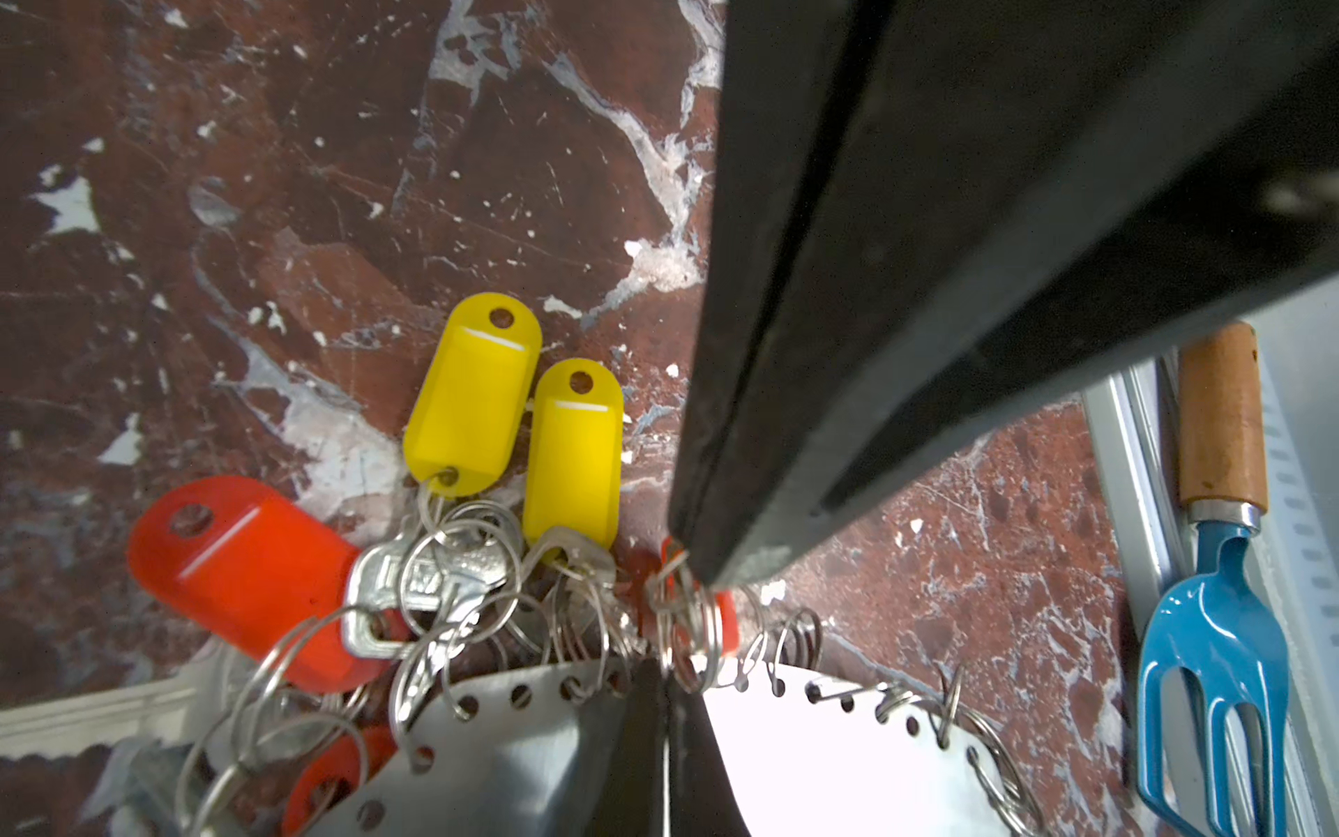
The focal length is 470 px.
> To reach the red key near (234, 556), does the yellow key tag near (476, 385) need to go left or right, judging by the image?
left
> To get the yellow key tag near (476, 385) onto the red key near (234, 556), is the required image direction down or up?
down
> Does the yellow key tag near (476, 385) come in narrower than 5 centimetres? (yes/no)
Yes
